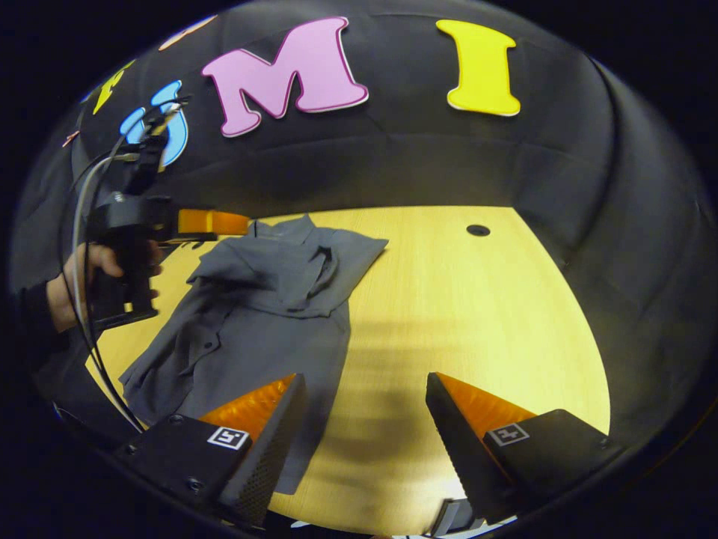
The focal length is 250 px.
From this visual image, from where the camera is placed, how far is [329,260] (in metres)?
0.43

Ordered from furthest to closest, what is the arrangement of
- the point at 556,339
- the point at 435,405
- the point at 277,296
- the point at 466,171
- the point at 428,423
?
the point at 466,171 → the point at 277,296 → the point at 556,339 → the point at 428,423 → the point at 435,405

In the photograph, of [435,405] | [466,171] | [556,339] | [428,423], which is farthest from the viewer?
[466,171]

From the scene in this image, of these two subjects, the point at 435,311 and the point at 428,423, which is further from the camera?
the point at 435,311

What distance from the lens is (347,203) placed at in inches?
24.70

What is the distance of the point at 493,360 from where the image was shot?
0.25 m

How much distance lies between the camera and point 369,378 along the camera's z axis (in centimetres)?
26.8

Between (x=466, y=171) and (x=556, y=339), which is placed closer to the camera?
(x=556, y=339)

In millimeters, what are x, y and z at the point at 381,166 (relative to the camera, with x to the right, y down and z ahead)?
(52, -274, 513)

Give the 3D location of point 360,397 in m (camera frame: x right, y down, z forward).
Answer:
(0.001, 0.171, 0.247)

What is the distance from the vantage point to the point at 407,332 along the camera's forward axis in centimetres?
31.6

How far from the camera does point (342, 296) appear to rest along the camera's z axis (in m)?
0.37

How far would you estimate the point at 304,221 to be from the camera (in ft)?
2.05

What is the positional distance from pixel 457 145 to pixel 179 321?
2.293 feet

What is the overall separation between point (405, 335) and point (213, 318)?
34.9cm

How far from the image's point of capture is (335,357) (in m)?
0.30

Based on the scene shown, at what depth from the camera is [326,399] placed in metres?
0.25

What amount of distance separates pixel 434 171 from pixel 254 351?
0.56m

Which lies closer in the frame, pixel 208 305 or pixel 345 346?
pixel 345 346

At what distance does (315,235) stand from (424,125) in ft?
1.26

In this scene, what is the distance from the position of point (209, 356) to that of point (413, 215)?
568 mm

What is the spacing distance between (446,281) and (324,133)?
0.43 meters

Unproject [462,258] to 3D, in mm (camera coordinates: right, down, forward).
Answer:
(198, -24, 428)
